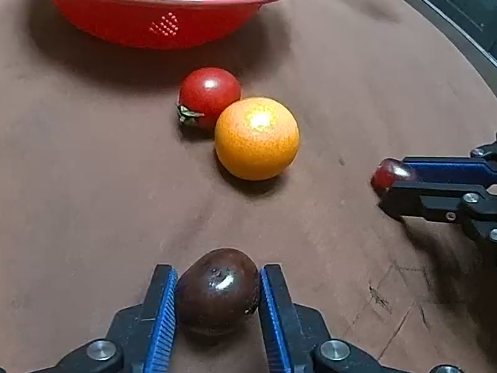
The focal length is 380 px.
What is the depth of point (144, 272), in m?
0.145
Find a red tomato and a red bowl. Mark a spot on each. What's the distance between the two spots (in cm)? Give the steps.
Red tomato: pixel (209, 92), depth ≈ 17.5 cm
Red bowl: pixel (147, 19), depth ≈ 18.6 cm
Offset across the image ≈ 5.4 cm
Depth offset = 18.6 - 17.5 = 1.1 cm
Total distance = sqrt(offset across the image^2 + depth offset^2) = sqrt(5.4^2 + 1.1^2) = 5.5 cm
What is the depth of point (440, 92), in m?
0.288
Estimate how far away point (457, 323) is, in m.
0.158
